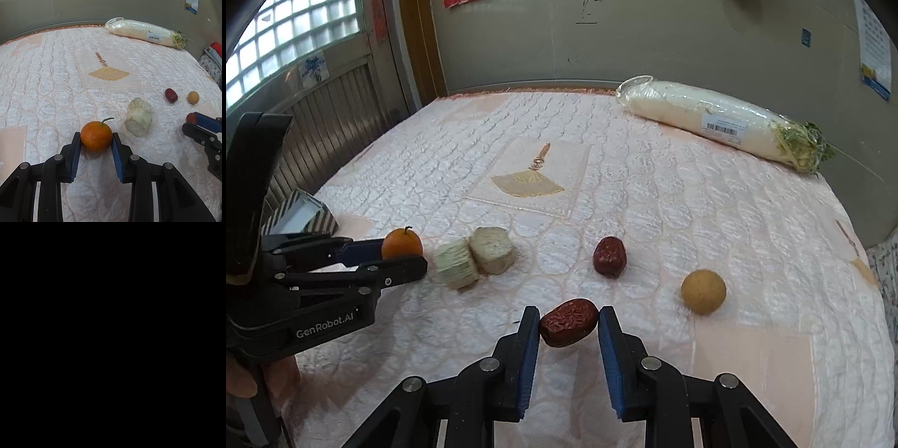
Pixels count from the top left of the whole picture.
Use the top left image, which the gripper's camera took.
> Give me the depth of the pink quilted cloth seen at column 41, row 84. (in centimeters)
Approx. 16.8 cm
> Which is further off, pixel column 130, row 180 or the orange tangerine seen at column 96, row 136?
The orange tangerine seen at column 96, row 136
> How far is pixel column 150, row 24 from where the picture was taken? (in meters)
Approx. 0.299 m
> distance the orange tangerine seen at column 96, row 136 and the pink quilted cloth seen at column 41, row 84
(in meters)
Approx. 0.143 m
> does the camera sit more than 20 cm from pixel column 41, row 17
Yes
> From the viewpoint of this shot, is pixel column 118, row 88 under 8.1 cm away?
No
